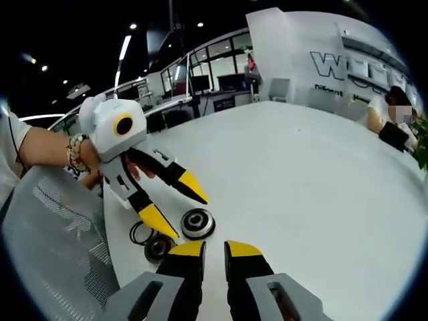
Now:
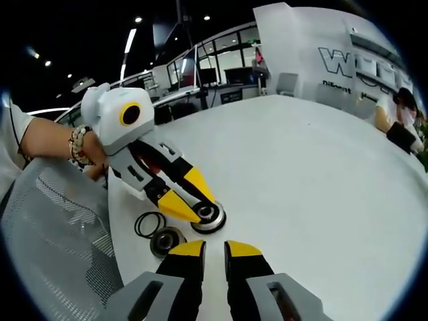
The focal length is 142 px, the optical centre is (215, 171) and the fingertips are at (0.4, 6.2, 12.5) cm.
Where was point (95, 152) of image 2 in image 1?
[92, 159]
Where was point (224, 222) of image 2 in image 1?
[213, 228]
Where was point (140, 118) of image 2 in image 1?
[132, 129]
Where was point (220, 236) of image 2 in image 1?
[212, 241]
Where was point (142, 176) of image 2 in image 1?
[128, 187]
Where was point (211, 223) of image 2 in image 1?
[201, 230]
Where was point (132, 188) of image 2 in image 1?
[119, 198]
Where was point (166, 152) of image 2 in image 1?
[159, 158]
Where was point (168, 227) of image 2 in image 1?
[161, 235]
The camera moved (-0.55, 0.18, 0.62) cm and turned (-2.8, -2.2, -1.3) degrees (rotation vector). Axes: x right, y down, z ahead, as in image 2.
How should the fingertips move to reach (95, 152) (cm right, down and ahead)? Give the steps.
Match in image 1: (92, 159)
Lens distortion: too large to triangulate
Estimated depth: about 13.2 cm
Right of the camera: about -15.2 cm
Down from the camera: about -2.5 cm
Offset = (right, down, depth) - fingertips = (-15.2, -2.5, 13.2) - (0.4, 6.2, 12.5) = (-15.6, -8.7, 0.7) cm
Between the fingers? no
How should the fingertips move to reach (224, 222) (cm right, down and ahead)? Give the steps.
Match in image 1: (213, 228)
Lens distortion: small
Corrected for the turn = (213, 228) rotated by (2.8, 2.2, 1.3) degrees = (217, 220)
Disparity in x = 217 - 224 = -7 px, too small to triangulate
Estimated depth: about 15.8 cm
Right of the camera: about 1.1 cm
Down from the camera: about 5.9 cm
Offset = (right, down, depth) - fingertips = (1.1, 5.9, 15.8) - (0.4, 6.2, 12.5) = (0.7, -0.3, 3.3) cm
Between the fingers? no
